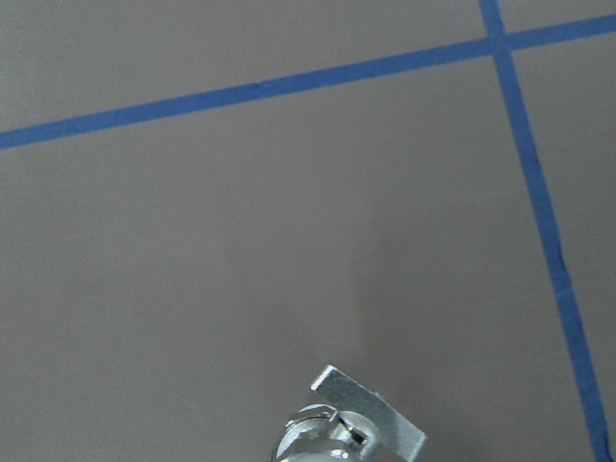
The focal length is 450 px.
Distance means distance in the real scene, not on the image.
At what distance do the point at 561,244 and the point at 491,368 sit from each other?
7.3 cm

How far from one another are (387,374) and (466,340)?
44mm

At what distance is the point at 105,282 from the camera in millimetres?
237

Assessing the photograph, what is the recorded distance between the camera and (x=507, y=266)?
9.09 inches

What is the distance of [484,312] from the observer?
230mm

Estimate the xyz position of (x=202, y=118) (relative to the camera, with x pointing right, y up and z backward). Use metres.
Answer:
(-0.057, 0.062, -0.241)

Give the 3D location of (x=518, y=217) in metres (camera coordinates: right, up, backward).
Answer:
(0.109, 0.008, -0.232)

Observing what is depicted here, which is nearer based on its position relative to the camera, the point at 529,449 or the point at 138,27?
the point at 529,449

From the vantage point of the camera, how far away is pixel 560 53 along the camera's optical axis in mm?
238

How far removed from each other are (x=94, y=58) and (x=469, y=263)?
0.230 m

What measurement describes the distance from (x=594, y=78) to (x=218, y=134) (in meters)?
0.203

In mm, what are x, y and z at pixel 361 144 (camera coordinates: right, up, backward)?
(28, 47, -237)

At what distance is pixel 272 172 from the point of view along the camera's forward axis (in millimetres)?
238

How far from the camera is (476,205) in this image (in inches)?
9.18

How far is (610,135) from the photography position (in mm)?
235

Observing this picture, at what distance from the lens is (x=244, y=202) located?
9.34 inches

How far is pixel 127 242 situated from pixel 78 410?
9.2cm

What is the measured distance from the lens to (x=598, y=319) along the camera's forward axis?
228 mm

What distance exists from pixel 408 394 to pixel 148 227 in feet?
0.529

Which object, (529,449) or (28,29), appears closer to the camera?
(529,449)
